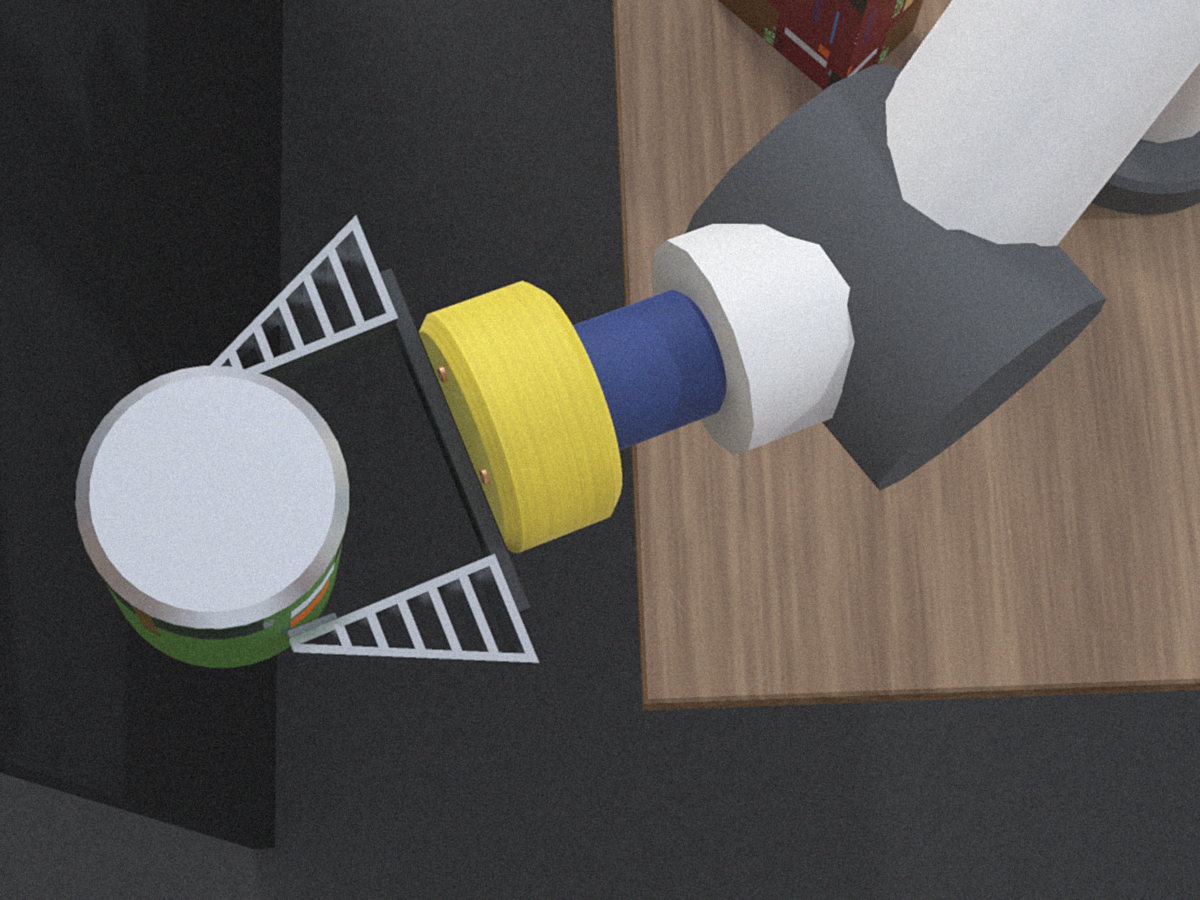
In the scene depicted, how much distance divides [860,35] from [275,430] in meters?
0.486

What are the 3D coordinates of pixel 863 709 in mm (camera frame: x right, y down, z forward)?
(250, 246, 1735)

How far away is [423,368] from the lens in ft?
1.870

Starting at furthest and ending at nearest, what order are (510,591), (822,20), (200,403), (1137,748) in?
1. (1137,748)
2. (822,20)
3. (510,591)
4. (200,403)

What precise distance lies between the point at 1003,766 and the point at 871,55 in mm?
957

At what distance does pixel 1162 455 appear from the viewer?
91.3 cm

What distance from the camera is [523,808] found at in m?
1.711

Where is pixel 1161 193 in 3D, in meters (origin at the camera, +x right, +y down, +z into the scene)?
(0.282, -0.129, 0.917)

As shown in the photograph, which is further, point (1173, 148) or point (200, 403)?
point (1173, 148)

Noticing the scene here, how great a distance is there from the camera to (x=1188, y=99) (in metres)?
0.874

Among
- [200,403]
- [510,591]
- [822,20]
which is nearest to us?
[200,403]

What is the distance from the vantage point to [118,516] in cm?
49.5

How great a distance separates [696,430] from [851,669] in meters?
0.141

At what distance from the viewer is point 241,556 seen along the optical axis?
0.498 m

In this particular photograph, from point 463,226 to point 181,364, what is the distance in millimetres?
547

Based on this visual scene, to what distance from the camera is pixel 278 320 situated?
1.892ft

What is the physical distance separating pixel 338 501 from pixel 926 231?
7.85 inches

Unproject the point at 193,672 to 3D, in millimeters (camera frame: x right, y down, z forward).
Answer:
(-306, 168, 1377)

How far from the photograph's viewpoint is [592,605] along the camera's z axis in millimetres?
1762

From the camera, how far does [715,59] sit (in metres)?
0.971

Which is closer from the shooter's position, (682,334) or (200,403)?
(200,403)

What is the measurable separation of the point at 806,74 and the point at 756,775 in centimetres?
90.7

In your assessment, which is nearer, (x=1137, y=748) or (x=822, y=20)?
(x=822, y=20)
